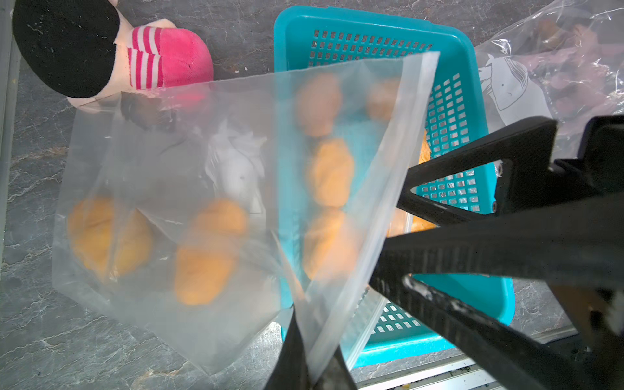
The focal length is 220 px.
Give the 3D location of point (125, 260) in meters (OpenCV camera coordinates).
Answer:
(-0.225, 0.084, 0.264)

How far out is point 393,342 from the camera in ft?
0.72

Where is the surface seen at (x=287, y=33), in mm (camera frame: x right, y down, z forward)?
(-27, -164, 251)

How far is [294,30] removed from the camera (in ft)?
0.84

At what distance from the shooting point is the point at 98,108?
11.23 inches

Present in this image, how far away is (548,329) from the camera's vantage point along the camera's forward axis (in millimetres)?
373

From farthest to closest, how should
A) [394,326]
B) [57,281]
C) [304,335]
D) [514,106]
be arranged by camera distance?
[514,106] → [57,281] → [394,326] → [304,335]

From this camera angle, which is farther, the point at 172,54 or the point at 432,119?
the point at 432,119

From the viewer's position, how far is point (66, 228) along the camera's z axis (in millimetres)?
264

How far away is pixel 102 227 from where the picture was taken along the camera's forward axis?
0.26 meters

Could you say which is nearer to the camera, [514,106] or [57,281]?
[57,281]

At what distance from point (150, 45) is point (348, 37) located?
237 mm

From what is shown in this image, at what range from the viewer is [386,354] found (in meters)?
0.22

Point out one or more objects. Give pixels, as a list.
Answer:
- zipper bag (202, 202)

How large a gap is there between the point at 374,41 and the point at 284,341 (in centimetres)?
32.5

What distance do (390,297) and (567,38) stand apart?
560 millimetres

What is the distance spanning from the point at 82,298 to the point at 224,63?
33.8 cm

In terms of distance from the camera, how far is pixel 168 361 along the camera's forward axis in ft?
0.87
